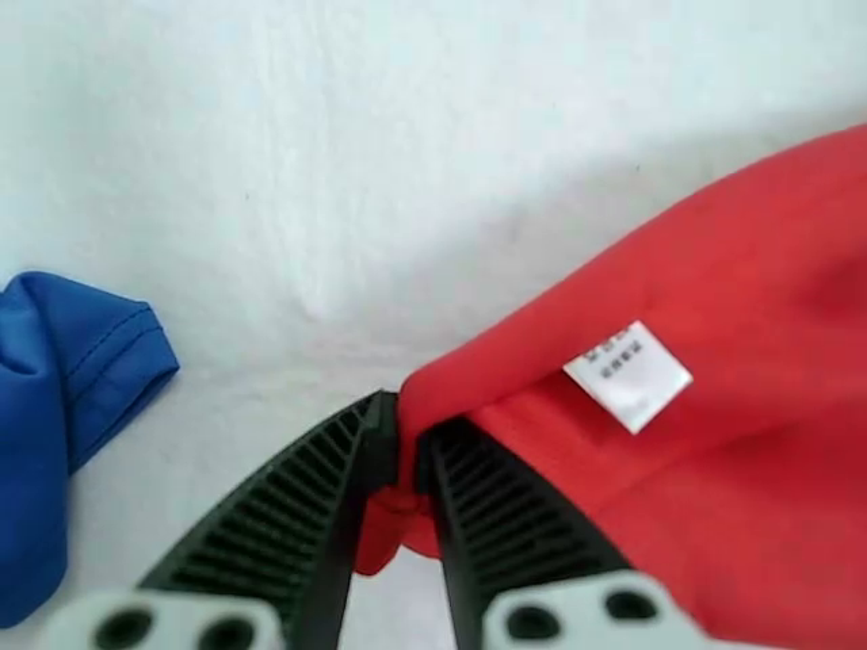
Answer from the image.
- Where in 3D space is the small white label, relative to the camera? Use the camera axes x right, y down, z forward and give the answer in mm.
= (40, 11, 128)
